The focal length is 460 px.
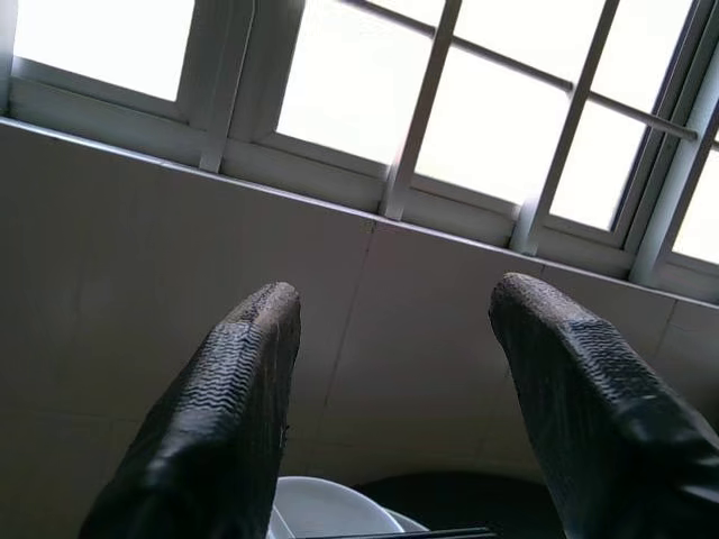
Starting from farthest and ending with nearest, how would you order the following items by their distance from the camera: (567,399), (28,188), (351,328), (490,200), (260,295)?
(490,200), (351,328), (28,188), (260,295), (567,399)

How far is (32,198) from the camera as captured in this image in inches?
13.30

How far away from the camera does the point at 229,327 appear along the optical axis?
0.247ft

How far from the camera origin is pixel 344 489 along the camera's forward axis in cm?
33.4

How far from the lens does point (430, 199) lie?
529 millimetres

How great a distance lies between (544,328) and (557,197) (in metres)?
0.578

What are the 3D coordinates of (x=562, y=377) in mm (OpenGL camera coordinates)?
(31, -18, -70)

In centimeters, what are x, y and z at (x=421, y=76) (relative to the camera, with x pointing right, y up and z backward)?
(6.5, 19.7, -47.8)

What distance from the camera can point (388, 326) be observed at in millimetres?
446

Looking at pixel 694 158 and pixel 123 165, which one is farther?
pixel 694 158

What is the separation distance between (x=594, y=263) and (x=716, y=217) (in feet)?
0.675

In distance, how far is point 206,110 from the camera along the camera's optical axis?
448mm

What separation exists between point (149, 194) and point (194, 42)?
0.598 ft

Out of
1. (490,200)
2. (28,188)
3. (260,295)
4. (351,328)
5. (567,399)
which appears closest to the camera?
(567,399)

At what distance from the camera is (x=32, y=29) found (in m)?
0.408

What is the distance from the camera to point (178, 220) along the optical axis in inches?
14.52

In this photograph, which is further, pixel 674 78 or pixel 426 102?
pixel 674 78

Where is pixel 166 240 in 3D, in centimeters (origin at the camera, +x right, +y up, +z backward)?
(-15.7, 1.9, -37.0)

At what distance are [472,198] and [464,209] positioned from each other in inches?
0.66

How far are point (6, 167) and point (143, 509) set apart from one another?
1.230 feet

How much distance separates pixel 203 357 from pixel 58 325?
1.209 feet

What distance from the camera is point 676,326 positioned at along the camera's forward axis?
0.555m
